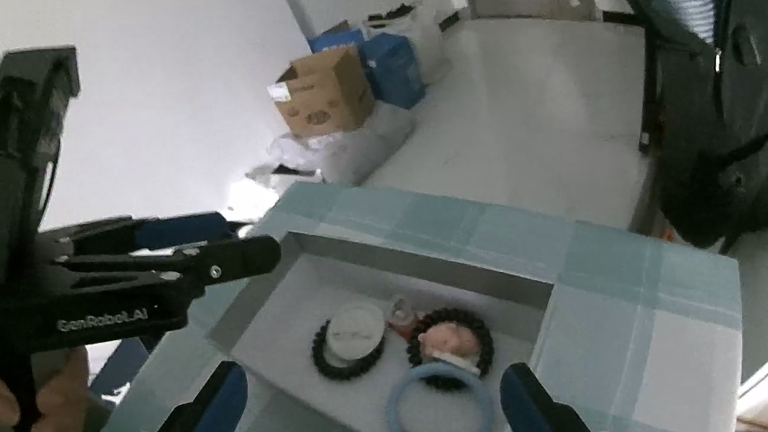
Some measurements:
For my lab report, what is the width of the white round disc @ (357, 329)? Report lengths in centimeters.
4.2
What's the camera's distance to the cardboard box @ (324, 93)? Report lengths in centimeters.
99.4
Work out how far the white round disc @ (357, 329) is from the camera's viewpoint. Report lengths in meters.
0.237
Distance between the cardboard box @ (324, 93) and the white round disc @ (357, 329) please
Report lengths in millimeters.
947
